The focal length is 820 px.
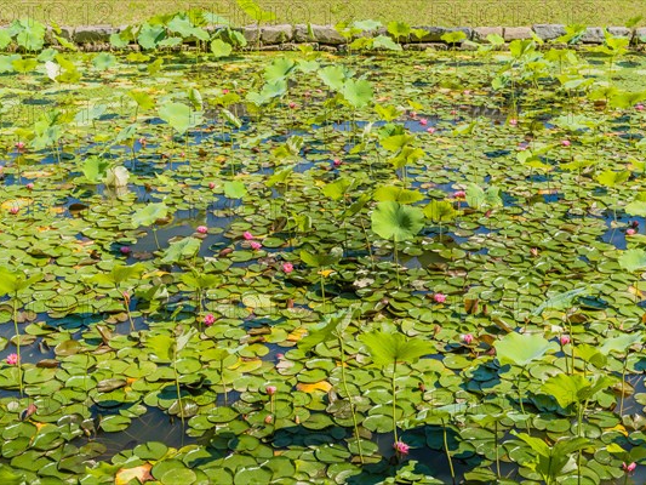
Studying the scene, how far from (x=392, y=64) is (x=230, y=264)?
4.95 metres

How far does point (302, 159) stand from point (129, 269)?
2367 millimetres

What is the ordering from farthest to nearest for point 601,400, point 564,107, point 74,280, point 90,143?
point 564,107 → point 90,143 → point 74,280 → point 601,400

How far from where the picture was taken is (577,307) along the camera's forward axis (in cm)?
335

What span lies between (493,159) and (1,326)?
10.6ft

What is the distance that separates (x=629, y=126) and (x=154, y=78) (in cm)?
399

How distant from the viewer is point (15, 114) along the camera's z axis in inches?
241

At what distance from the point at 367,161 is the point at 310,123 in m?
0.54

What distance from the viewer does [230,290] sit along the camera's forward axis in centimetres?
349

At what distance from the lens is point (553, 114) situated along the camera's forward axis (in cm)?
637

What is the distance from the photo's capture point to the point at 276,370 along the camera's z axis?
292cm

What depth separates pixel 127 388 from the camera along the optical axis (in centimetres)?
279

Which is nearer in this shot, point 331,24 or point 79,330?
point 79,330

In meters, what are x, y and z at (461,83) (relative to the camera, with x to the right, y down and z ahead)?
(1.25, -1.44, 7.44)

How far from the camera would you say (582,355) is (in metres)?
2.63

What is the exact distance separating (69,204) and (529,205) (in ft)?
8.20

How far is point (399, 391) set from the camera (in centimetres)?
281

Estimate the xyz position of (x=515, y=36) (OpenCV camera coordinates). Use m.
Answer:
(2.07, -2.20, 8.82)

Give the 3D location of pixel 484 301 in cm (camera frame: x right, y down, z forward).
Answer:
(67, 24, 340)

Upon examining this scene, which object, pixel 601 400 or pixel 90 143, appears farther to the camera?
pixel 90 143

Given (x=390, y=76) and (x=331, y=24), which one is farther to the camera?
(x=331, y=24)

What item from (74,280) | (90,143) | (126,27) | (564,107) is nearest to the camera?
(74,280)

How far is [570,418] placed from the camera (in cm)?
266
